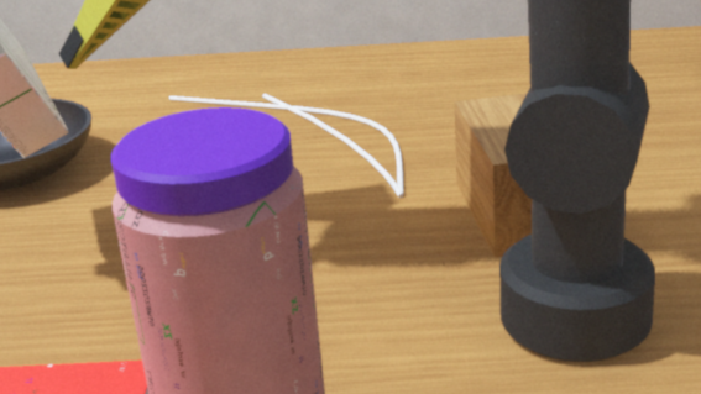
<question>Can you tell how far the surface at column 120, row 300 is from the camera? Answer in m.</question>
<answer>It's about 0.534 metres away.</answer>
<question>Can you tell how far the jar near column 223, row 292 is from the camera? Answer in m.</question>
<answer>It's about 0.340 metres away.</answer>
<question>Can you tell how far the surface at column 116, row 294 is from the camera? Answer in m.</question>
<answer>It's about 0.540 metres away.</answer>
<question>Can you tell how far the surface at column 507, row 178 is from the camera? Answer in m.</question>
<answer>It's about 0.523 metres away.</answer>
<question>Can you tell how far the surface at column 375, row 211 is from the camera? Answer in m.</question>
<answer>It's about 0.601 metres away.</answer>
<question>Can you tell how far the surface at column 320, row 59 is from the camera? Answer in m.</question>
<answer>It's about 0.857 metres away.</answer>
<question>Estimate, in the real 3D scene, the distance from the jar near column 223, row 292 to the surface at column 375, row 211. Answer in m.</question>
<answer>Looks like 0.269 metres.</answer>
